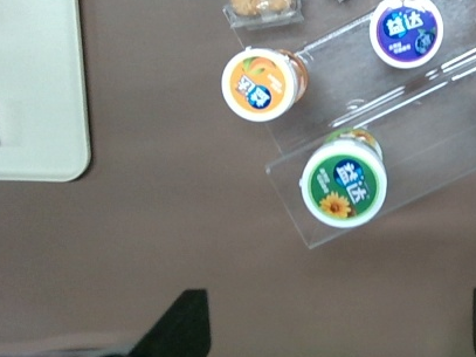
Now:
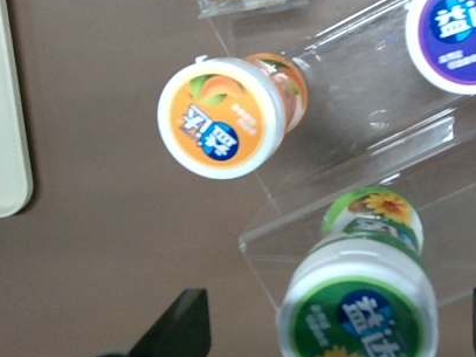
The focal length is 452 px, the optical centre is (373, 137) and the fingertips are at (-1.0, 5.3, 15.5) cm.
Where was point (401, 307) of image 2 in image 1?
[367, 169]
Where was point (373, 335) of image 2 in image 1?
[352, 185]
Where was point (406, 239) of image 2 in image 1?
[370, 147]
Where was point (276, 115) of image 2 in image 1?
[293, 82]
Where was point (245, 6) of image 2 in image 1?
[262, 20]
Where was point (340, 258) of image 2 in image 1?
[335, 144]
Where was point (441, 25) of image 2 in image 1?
[389, 28]
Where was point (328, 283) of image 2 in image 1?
[328, 157]
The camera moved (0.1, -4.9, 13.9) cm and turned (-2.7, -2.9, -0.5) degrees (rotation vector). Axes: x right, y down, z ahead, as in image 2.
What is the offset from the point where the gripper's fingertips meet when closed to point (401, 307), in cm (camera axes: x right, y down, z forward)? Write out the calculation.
Match in image 1: (367, 169)
Lens distortion: small
Without the rotation = (367, 169) rotated by (2.7, 2.9, 0.5) degrees = (390, 148)
Parallax in y = 148 - 307 = -159 px
Pixels from centre = 148 - 137 = 11 px
Depth = (focal length * move down - pixels from centre * move ahead) / parallax = (452 * (-4.9) - 11 * 13.9) / (-159) = (-2214.8 - 152.9) / (-159) = -2367.7 / (-159) = 14.9 cm
Right of the camera = (x - centre x) * depth / focal length = (401 - 373) * 14.9 / 452 = 0.9 cm
Down from the camera = (y - centre y) * depth / focal length = (307 - 137) * 14.9 / 452 = 5.6 cm
From the fingertips = (right, down, depth) - fingertips = (0.9, 5.6, 14.9) - (-1.0, 5.3, 15.5) = (1.9, 0.3, -0.6) cm
Between the fingers? yes
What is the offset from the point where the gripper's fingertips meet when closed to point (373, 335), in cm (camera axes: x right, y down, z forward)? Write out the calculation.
Match in image 1: (352, 185)
Lens distortion: small
Without the rotation = (352, 185) rotated by (2.7, 2.9, 0.5) degrees = (375, 163)
Parallax in y = 163 - 335 = -172 px
Pixels from centre = 163 - 137 = 26 px
Depth = (focal length * move down - pixels from centre * move ahead) / parallax = (452 * (-4.9) - 26 * 13.9) / (-172) = (-2214.8 - 361.4) / (-172) = -2576.2 / (-172) = 15.0 cm
Right of the camera = (x - centre x) * depth / focal length = (373 - 373) * 15.0 / 452 = 0.0 cm
Down from the camera = (y - centre y) * depth / focal length = (335 - 137) * 15.0 / 452 = 6.6 cm
From the fingertips = (right, down, depth) - fingertips = (0.0, 6.6, 15.0) - (-1.0, 5.3, 15.5) = (1.0, 1.3, -0.5) cm
Between the fingers? maybe
